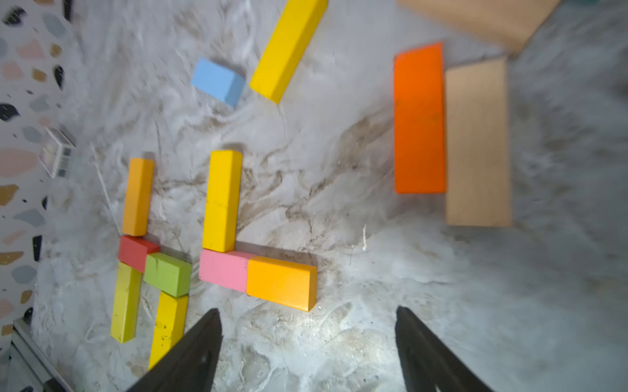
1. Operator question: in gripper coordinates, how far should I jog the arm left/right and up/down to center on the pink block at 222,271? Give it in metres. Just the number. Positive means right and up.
[-0.082, -0.062]
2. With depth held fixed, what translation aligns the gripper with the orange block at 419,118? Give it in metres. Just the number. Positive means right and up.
[0.069, 0.066]
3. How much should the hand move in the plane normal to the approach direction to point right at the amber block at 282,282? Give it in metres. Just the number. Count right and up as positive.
[-0.023, -0.049]
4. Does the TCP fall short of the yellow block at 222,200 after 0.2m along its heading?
No.
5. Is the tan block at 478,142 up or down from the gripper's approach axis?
up
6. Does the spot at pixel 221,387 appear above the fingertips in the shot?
No.
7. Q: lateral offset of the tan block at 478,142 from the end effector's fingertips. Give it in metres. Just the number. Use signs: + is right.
0.097
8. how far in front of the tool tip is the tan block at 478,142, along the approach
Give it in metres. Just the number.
0.065
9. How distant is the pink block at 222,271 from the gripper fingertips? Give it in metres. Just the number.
0.136
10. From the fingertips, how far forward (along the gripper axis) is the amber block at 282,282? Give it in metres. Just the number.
0.065
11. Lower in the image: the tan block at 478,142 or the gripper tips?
The gripper tips.
